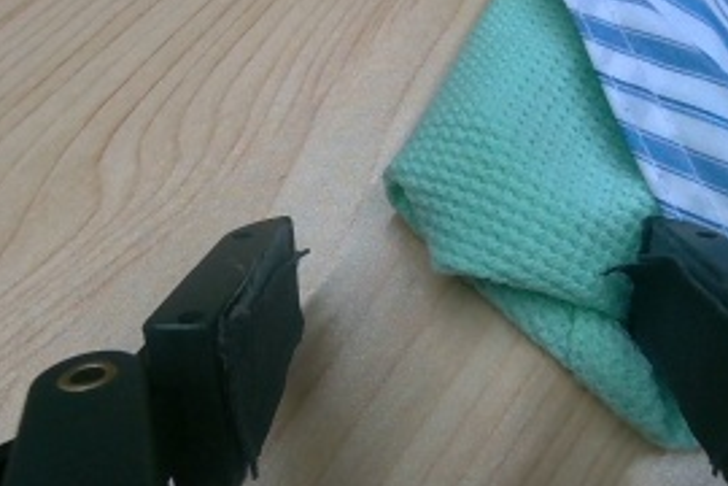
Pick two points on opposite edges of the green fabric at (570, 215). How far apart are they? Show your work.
True size ≈ 3.3 cm
Edge pixels: (446, 272), (643, 182)
Size in pixels = √((643 - 446)² + (272 - 182)²) = 217 px
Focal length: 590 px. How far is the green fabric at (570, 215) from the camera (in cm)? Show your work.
Depth = focal length · true size / size in pixels = 590 · 3.3 / 217 = 9.0 cm
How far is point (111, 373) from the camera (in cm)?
6.6
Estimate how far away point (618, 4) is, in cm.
10.4
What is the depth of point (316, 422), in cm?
9.9
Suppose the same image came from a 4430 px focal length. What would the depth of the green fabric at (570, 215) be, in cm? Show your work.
Depth = focal length · true size / size in pixels = 4430 · 3.3 / 217 = 67.4 cm
